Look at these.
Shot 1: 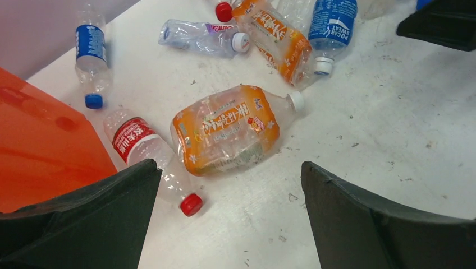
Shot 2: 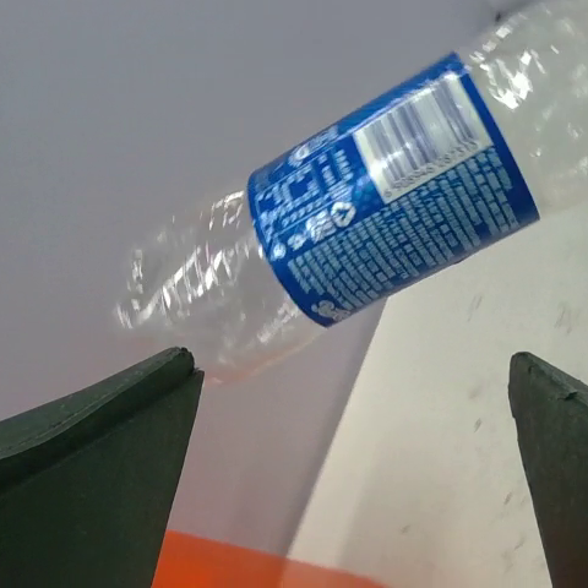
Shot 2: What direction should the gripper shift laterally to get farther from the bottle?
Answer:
Left
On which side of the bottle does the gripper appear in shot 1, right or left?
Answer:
Right
